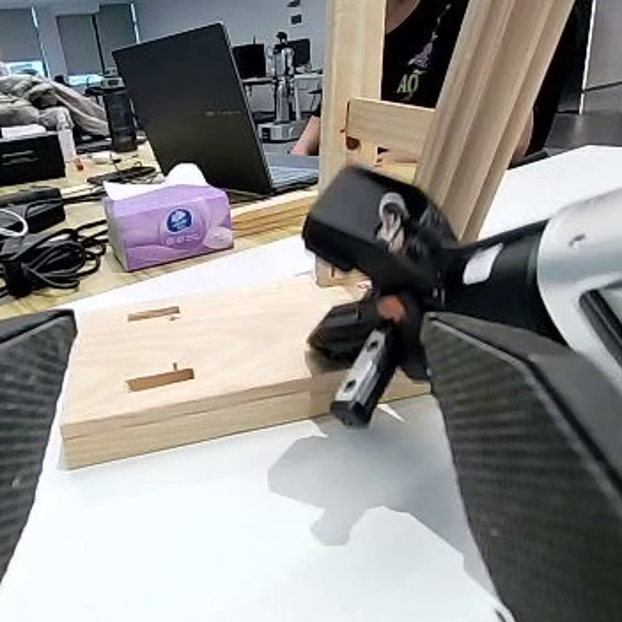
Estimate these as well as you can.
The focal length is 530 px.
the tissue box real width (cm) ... 8.3
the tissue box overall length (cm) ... 12.9
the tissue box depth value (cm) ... 55.6
